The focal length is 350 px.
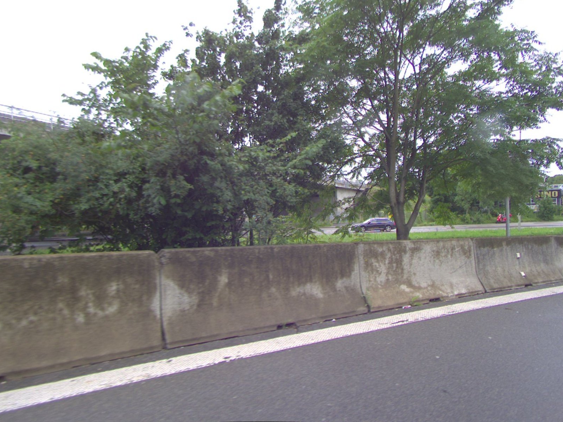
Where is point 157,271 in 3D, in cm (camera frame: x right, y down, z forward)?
(-136, 63, 370)

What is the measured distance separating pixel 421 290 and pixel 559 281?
4.18 m

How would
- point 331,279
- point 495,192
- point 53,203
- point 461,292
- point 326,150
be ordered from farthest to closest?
point 495,192, point 326,150, point 461,292, point 53,203, point 331,279

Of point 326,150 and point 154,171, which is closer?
point 154,171

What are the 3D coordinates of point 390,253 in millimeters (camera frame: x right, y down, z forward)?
(1784, 676, 5799)

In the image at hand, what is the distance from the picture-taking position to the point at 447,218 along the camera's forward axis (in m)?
14.2

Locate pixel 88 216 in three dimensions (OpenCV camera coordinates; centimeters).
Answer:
(-337, 9, 586)

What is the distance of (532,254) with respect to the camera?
805cm

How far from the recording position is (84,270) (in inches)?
132

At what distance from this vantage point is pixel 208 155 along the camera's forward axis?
5741mm

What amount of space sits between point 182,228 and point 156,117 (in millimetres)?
2041

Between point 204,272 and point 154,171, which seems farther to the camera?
point 154,171

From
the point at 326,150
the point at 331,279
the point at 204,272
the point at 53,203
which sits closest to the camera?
the point at 204,272

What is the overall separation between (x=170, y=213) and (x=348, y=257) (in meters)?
3.52

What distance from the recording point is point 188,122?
5288mm

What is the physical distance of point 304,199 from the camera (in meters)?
11.3

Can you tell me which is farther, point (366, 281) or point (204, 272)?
point (366, 281)

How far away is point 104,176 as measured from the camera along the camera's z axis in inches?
226

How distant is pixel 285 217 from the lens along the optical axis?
1576 cm

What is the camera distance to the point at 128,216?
630 cm

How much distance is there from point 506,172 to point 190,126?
835 centimetres

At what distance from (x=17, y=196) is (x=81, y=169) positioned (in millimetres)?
1109

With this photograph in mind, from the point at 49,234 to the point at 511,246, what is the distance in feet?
28.9
